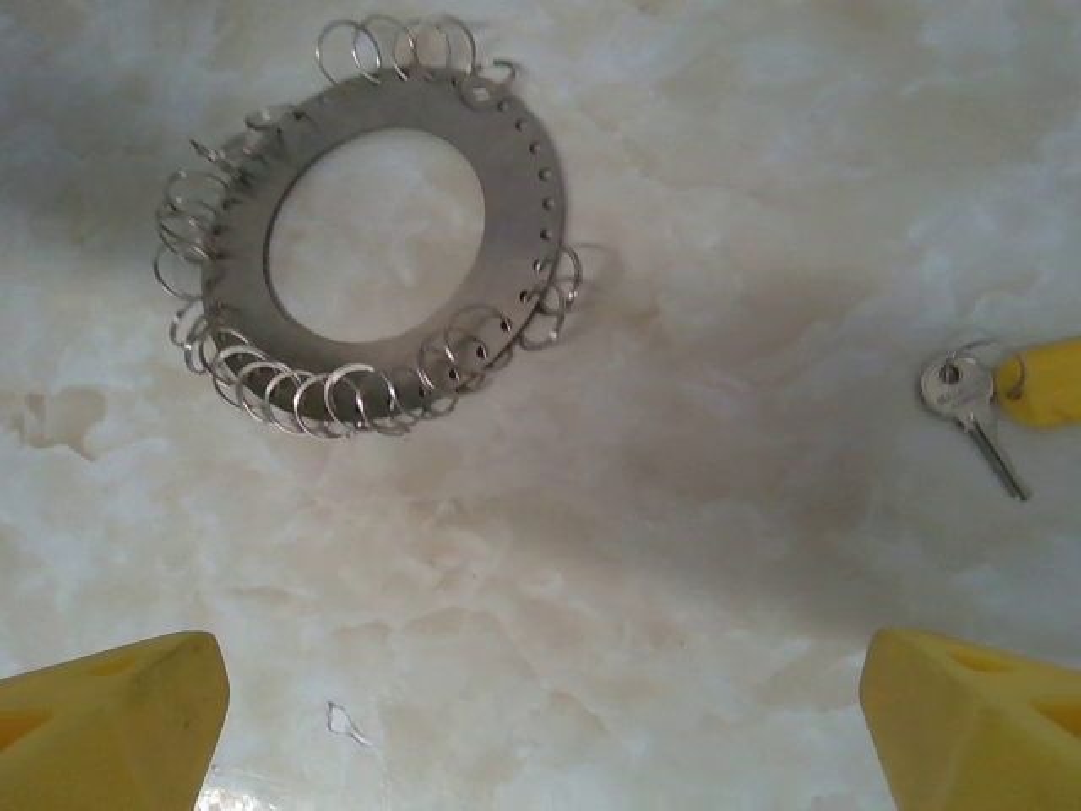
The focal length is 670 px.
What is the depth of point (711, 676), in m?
0.18
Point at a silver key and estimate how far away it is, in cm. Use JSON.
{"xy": [955, 384], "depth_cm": 18.3}
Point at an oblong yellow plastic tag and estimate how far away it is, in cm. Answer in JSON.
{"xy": [1041, 396], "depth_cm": 17.5}
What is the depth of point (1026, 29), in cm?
20.5
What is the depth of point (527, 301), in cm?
21.8
